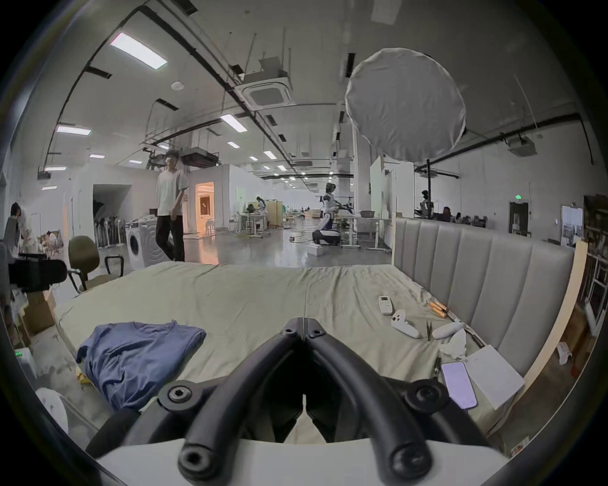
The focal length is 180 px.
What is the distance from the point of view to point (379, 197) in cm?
389.3

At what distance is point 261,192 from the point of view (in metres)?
7.10

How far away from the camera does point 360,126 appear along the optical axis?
111.6 cm

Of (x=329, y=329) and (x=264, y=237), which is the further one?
(x=264, y=237)

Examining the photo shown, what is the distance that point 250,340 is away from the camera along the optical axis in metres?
0.49

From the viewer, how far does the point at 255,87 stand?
239.9 cm

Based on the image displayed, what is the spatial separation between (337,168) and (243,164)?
12.873ft

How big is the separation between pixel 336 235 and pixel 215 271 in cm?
346.0

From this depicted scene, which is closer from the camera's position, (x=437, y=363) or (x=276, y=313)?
(x=437, y=363)

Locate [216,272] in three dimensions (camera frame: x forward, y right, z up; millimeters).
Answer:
(1091, -577, -192)

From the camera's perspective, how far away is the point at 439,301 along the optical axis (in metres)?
0.63

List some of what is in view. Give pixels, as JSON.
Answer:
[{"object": "blue shirt", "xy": [131, 358]}]

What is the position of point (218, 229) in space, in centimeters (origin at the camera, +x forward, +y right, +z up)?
(652.3, -334.1, 53.8)

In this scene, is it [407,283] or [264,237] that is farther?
[264,237]

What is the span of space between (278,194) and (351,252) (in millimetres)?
4608

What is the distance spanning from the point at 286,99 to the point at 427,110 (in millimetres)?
3253

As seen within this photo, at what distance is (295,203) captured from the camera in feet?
22.89

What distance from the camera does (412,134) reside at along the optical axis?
3.046 feet
